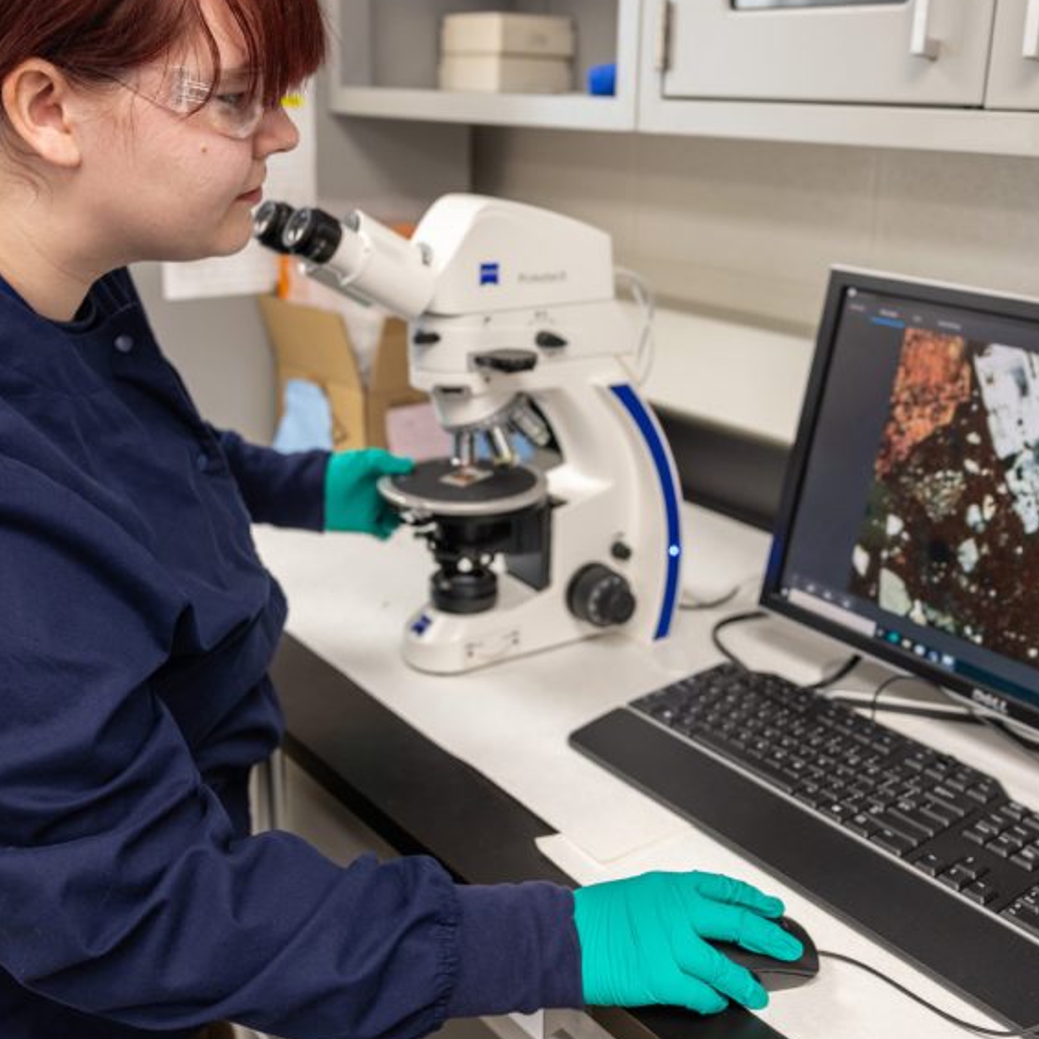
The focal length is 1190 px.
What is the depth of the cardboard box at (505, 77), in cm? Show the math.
Endpoints: (438, 72), (573, 76)
Real size ≈ 20.1 cm
Size in pixels = √((573 − 438)² + (76 − 72)²) = 135 px
Distance from the camera = focal length × real size / size in pixels = 1190 × 20.1 / 135 = 177.2 cm
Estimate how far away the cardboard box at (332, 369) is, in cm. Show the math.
Endpoints: (262, 296), (394, 447)
Real size ≈ 30.5 cm
Size in pixels = √((394 − 262)² + (447 − 296)²) = 201 px
Distance from the camera = focal length × real size / size in pixels = 1190 × 30.5 / 201 = 180.6 cm
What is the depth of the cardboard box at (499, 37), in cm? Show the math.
Endpoints: (440, 31), (575, 36)
Real size ≈ 19.9 cm
Size in pixels = √((575 − 440)² + (36 − 31)²) = 135 px
Distance from the camera = focal length × real size / size in pixels = 1190 × 19.9 / 135 = 175.4 cm
